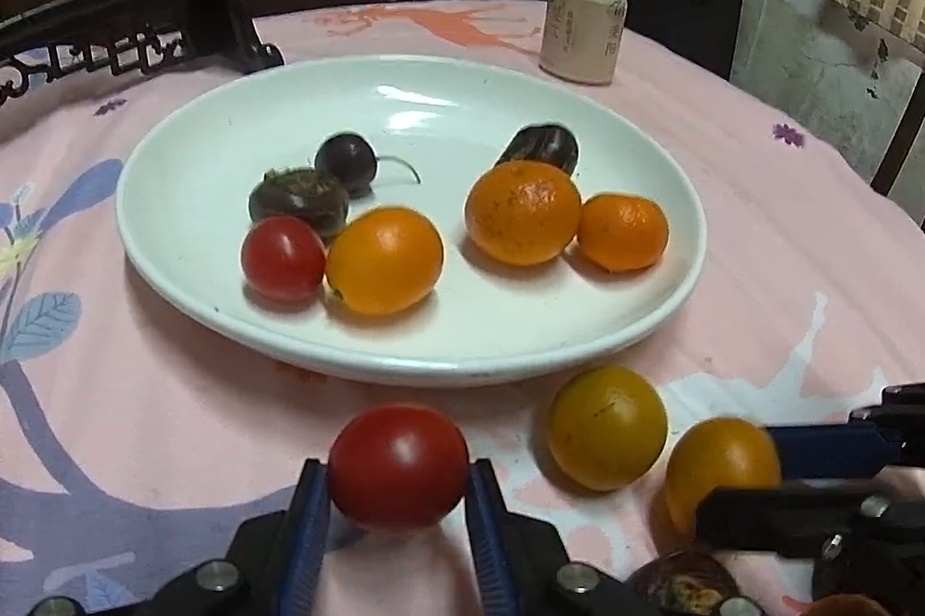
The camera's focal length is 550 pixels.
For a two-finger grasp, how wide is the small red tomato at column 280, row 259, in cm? 2.9 cm.
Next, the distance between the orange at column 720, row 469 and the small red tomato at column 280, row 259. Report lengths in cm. 14.9 cm.
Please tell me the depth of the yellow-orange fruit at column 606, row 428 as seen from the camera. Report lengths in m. 0.140 m.
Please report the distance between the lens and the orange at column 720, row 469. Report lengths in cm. 12.7 cm.
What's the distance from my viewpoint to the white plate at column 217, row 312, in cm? 14.7 cm.
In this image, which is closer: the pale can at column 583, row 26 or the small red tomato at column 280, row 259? The small red tomato.
